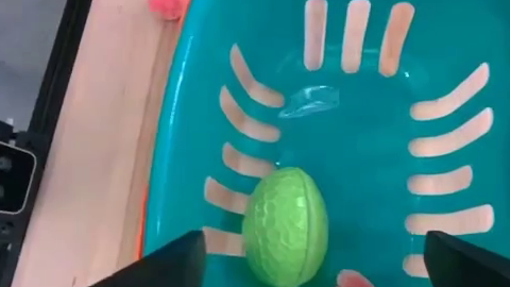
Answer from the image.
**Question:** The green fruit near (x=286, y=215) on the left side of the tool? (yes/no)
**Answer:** yes

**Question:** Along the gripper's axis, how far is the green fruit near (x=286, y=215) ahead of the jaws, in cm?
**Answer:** Still 7.0 cm.

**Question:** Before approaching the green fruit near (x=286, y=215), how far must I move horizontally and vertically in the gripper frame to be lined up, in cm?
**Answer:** You'd move 1.5 cm left and 2.2 cm down.

